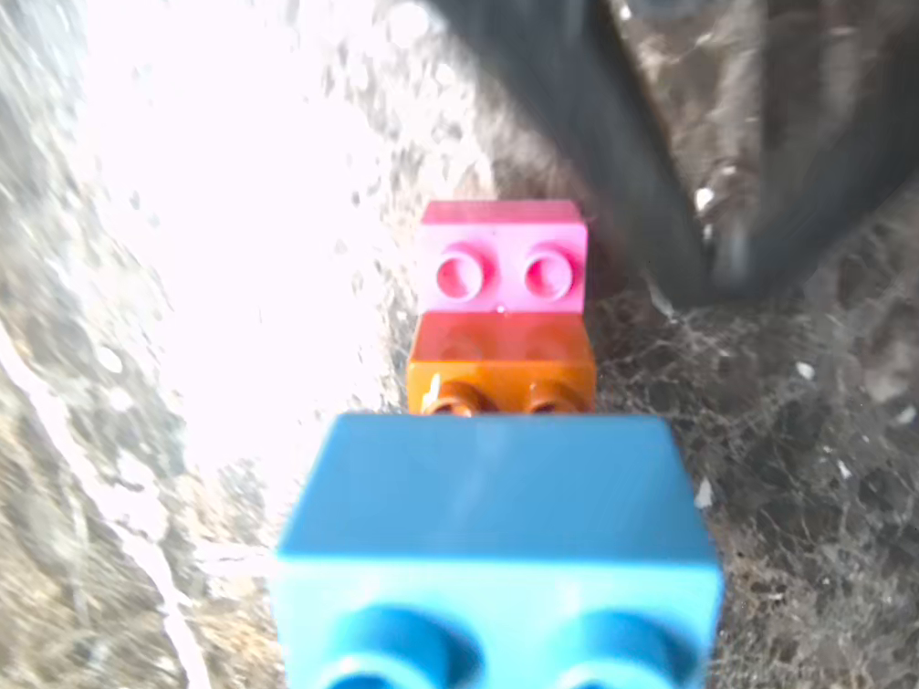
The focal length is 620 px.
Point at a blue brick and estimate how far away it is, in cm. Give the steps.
Location: (499, 579)
Edges: (282, 641), (713, 641)
Size in the image = 713 - 282 = 431 px
Physical size ≈ 3.5 cm
Depth = focal length × physical size / size in the image = 620 × 3.5 / 431 = 5.0 cm
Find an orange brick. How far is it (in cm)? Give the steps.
Location: (493, 362)
Edges: (408, 362), (594, 364)
Size in the image = √((594 - 408)² + (364 - 362)²) = 186 px
Physical size ≈ 3.1 cm
Depth = focal length × physical size / size in the image = 620 × 3.1 / 186 = 10.3 cm
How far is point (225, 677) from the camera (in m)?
0.195
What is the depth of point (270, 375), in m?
0.166
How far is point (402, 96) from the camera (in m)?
0.145
